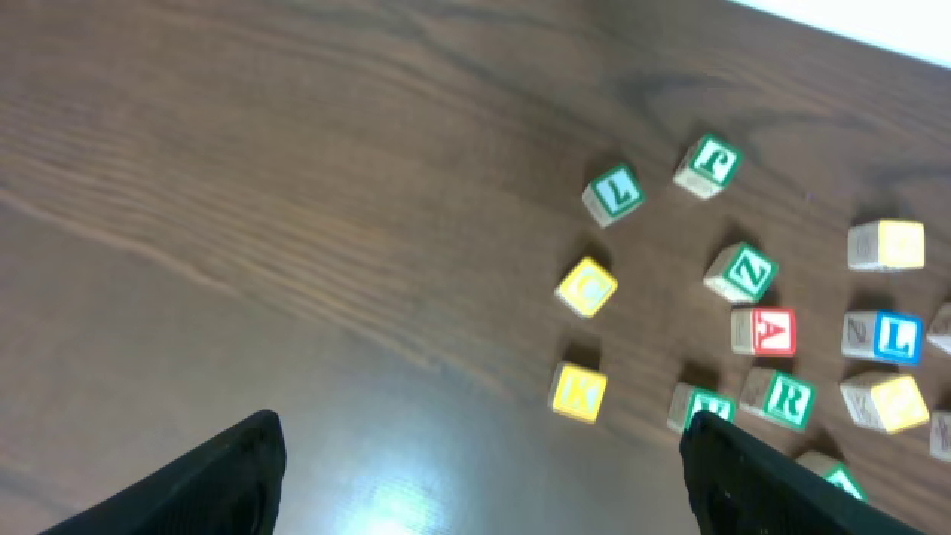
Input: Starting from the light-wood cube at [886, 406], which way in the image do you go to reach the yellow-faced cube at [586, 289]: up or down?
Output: Up.
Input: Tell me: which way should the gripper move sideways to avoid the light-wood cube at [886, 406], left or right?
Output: Left.
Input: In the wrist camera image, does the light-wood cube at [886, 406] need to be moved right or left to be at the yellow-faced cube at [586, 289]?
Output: Left.
